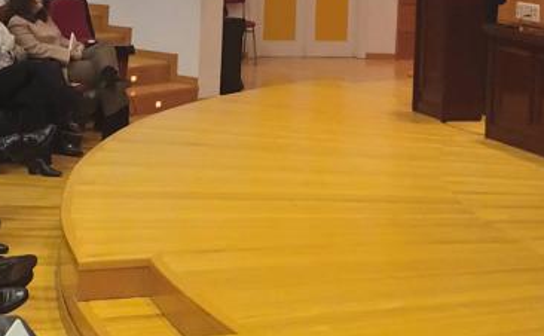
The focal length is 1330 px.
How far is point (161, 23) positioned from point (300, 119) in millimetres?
2656

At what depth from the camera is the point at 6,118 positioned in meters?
6.43

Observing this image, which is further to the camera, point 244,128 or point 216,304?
point 244,128

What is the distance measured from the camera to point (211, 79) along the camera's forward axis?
30.7 ft

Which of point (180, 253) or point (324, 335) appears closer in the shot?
point (324, 335)

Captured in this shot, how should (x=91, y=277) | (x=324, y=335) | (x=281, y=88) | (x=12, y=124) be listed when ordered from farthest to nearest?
(x=281, y=88)
(x=12, y=124)
(x=91, y=277)
(x=324, y=335)

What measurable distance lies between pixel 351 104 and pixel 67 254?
325 centimetres

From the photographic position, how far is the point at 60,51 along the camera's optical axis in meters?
7.07

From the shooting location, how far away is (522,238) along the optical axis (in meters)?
4.64

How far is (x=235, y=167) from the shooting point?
224 inches

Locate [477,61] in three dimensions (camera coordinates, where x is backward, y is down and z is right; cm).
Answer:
(-680, -54, 105)

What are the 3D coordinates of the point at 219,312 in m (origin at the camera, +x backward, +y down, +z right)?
(-3.70, 0.40, -0.15)

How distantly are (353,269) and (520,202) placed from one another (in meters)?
1.22

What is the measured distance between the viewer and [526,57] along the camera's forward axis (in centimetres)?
619

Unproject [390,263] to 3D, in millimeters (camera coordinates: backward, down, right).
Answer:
(-4254, 305, 376)

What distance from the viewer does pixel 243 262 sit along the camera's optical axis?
4.21 m

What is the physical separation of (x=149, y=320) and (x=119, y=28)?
5.67 meters

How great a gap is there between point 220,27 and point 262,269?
5420 millimetres

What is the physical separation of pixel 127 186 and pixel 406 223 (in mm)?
1176

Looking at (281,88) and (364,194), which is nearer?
(364,194)

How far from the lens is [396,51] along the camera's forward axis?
39.2 feet

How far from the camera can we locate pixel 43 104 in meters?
6.58

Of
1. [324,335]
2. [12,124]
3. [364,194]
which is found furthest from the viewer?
[12,124]
